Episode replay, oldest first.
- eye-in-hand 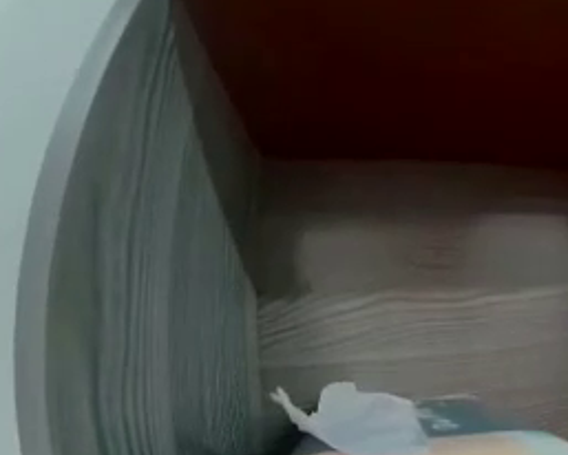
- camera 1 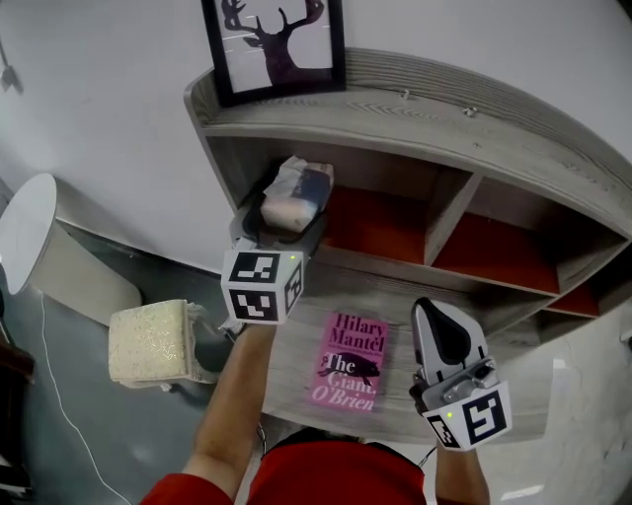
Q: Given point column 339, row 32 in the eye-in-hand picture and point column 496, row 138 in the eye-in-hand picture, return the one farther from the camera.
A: Point column 496, row 138 in the eye-in-hand picture
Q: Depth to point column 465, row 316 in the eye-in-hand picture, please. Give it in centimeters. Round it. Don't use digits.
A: Sixteen centimetres
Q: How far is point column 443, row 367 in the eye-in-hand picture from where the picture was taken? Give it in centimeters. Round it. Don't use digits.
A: Sixteen centimetres
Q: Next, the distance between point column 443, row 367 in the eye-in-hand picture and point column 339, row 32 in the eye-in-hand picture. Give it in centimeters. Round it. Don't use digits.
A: Seventeen centimetres
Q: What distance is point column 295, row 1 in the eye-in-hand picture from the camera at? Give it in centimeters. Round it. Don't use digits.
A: Twelve centimetres
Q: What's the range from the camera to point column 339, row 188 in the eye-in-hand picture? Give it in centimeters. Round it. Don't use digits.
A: Twenty centimetres
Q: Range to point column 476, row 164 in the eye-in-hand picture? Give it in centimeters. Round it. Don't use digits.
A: Nineteen centimetres
